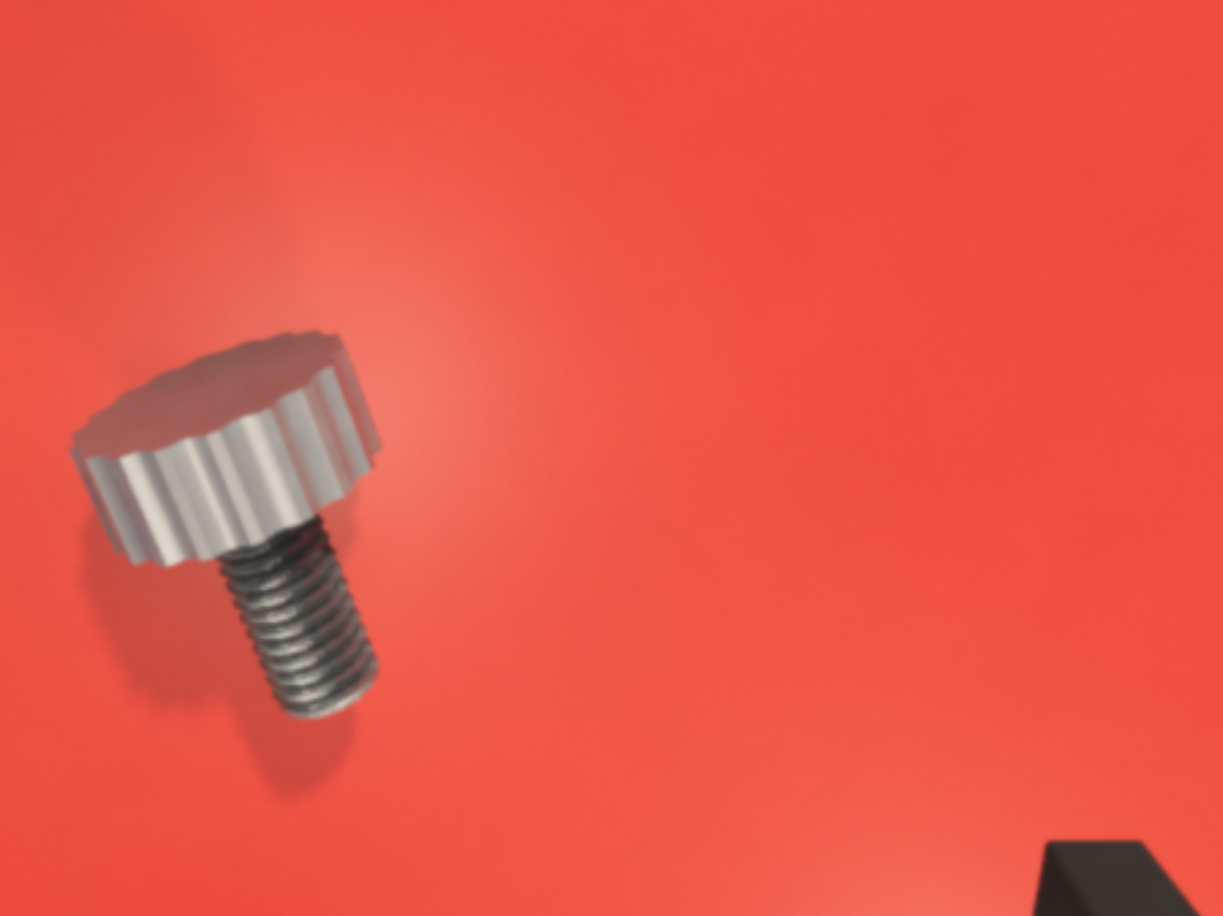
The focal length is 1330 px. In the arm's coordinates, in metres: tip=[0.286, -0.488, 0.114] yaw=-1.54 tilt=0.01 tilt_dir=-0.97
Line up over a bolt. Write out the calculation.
Bolt: at (240, 482)
Where the gripper would land: (459, 395)
Offset right in the picture ≈ -0.033 m
Offset up in the picture ≈ 0.004 m
Picture right, in the arm's axes = (cos(yaw), sin(yaw)) = (cos(-1.54), sin(-1.54)) = (0.031, -1.000)
Picture up, in the arm's axes = (-sin(yaw), cos(yaw)) = (1.000, 0.031)
Move = offset right × picture right + offset up × picture up = -0.033 × (0.031, -1.000) + 0.004 × (1.000, 0.031) = (0.003, 0.033) m
Goal = tip + move = (0.286, -0.488) + (0.003, 0.033) = (0.289, -0.455) m
Distance to move = √(0.003² + 0.033²) = 0.033 m
Lined up before moving (within 0.02 m)? 0.033 ≥ 0.02, so no
